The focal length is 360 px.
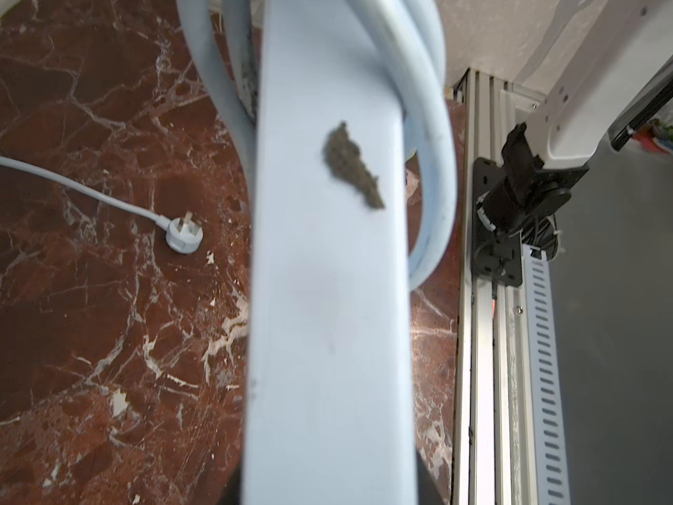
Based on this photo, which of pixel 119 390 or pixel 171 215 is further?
pixel 171 215

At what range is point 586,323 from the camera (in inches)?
19.41

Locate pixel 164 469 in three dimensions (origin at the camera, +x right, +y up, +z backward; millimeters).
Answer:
(-154, -182, -323)

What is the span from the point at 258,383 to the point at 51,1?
2.382 feet

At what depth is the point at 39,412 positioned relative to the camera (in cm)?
31.9

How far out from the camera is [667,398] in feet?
1.546

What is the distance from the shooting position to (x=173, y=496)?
12.46 inches

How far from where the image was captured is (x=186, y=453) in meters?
0.331

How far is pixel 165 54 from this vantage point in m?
0.529

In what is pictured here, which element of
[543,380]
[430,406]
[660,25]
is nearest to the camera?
[660,25]

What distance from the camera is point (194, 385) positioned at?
1.166 feet

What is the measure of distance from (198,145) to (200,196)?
7.8 centimetres

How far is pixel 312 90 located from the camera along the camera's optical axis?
6.5cm

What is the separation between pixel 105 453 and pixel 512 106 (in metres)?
0.764

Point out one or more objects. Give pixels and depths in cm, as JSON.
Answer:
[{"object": "pale blue power strip", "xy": [185, 236], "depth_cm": 40.1}]

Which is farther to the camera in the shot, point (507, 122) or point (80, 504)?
point (507, 122)

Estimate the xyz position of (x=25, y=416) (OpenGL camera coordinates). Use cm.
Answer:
(-27.5, -13.6, -31.5)

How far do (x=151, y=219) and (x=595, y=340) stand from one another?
0.589 m
